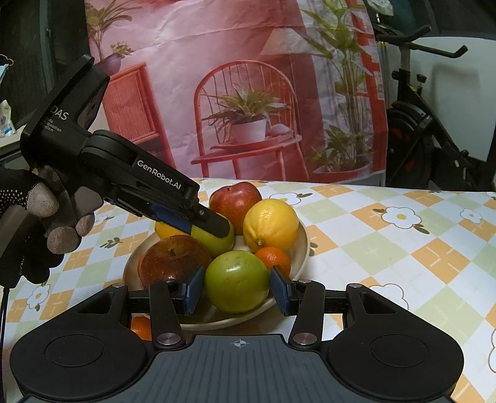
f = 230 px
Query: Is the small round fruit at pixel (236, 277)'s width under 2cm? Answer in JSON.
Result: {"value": false}
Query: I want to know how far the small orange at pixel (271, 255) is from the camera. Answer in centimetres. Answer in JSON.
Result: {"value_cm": 18.7}
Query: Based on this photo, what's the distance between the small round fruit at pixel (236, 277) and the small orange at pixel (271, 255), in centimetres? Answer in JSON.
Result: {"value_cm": 6.0}
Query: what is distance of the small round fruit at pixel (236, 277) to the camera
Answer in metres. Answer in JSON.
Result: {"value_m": 0.134}
